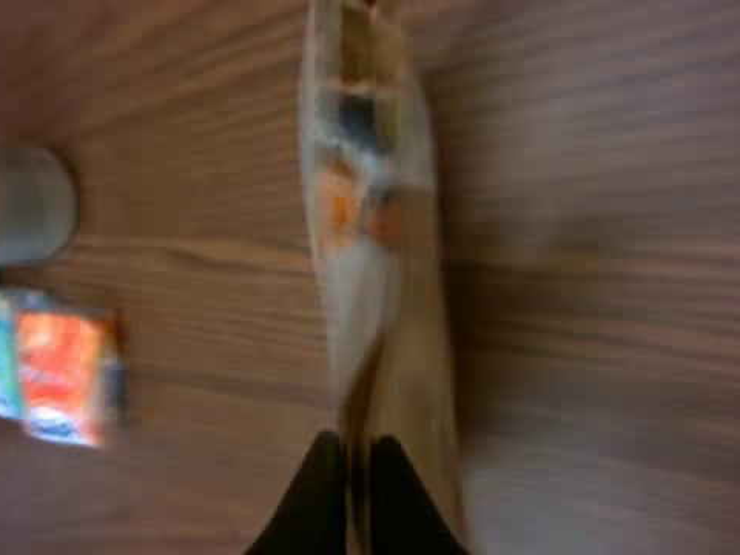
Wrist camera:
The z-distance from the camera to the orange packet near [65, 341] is 26.9 centimeters.
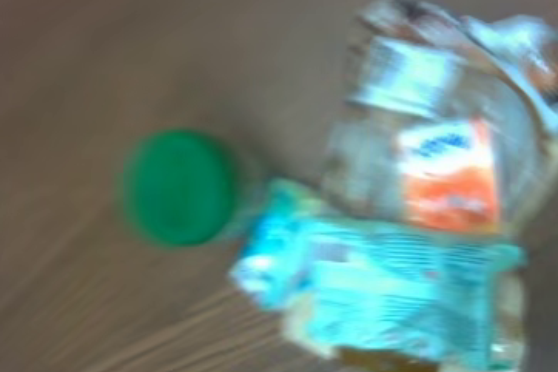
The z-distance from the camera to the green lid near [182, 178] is 26.9 centimeters.
